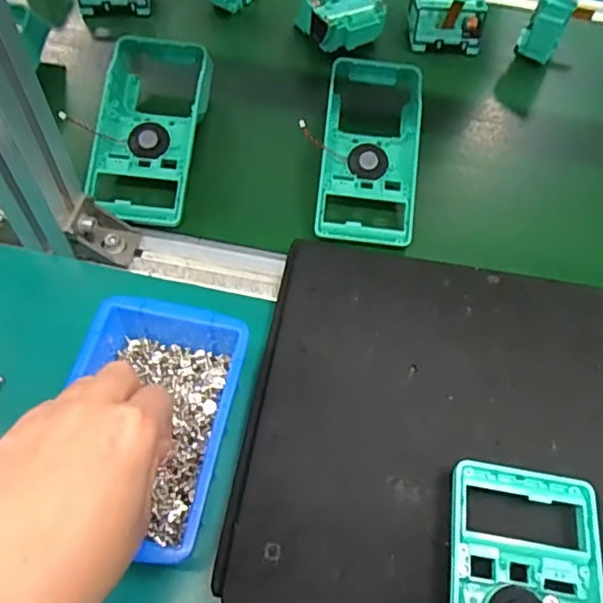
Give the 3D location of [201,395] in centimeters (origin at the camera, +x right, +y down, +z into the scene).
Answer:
(-6.7, 6.3, 37.5)

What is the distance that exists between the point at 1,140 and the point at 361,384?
26.5cm

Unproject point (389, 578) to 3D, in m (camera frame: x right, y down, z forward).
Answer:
(0.050, 0.157, 0.318)

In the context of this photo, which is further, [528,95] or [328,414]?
[528,95]

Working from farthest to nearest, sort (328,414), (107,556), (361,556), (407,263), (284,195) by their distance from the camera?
(284,195), (407,263), (328,414), (361,556), (107,556)

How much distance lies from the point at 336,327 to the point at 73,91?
1.231 ft

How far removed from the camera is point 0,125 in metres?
0.32

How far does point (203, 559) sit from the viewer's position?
34.8 centimetres

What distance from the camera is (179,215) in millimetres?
462

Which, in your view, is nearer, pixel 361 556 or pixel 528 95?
pixel 361 556

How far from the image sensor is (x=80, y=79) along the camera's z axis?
0.57 metres

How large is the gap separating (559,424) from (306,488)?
0.17 m

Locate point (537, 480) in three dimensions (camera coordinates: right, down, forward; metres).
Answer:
(0.139, 0.106, 0.332)

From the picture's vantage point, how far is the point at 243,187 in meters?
0.50

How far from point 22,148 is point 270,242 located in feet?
0.64

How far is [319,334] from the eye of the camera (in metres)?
0.38

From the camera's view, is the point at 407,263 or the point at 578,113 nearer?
the point at 407,263

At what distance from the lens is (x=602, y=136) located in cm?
56.3

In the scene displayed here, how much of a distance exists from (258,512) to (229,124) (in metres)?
0.36

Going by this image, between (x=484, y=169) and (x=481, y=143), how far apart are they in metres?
0.03

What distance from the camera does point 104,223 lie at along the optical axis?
0.45 m

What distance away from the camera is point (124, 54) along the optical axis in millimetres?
496

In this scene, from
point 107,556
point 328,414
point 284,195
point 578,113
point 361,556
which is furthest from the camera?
point 578,113
